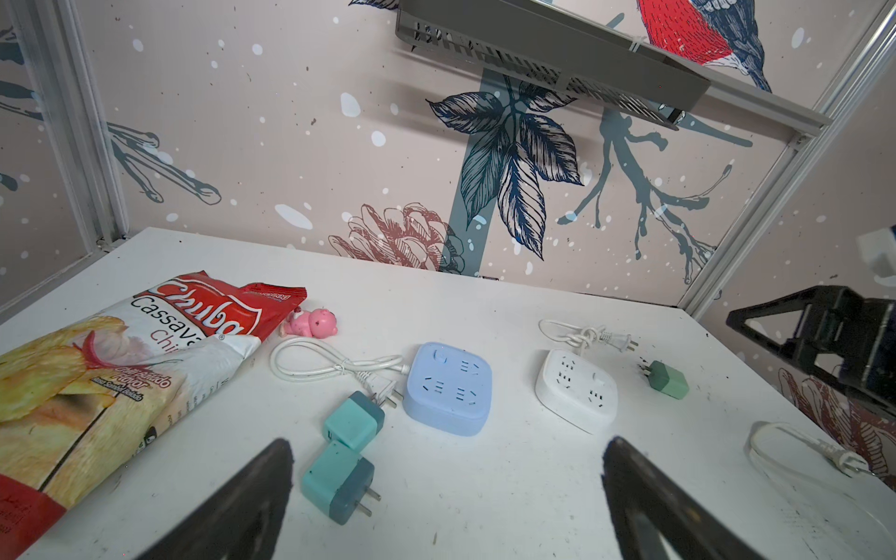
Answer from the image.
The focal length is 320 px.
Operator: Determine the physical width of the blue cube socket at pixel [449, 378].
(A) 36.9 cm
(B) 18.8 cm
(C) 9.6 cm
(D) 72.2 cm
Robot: (C) 9.6 cm
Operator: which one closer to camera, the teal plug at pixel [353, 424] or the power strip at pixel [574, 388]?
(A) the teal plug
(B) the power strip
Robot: (A) the teal plug
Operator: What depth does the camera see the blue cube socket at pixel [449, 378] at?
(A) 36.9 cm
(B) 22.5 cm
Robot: (A) 36.9 cm
